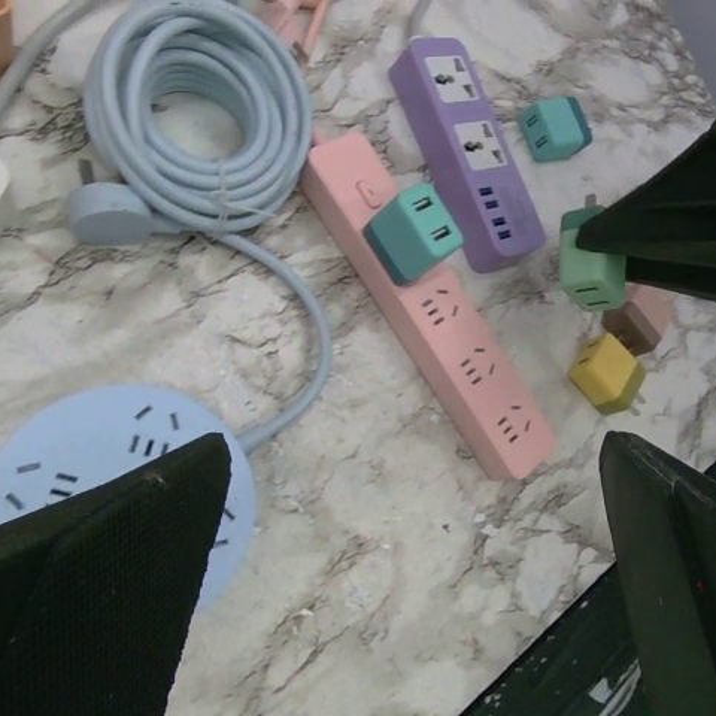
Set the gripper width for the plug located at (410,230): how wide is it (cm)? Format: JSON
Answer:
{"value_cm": 4.7}
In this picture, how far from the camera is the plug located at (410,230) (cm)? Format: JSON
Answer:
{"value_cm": 33.8}
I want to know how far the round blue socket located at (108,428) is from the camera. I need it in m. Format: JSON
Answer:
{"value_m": 0.276}
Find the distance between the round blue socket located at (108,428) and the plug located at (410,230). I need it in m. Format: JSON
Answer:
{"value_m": 0.171}
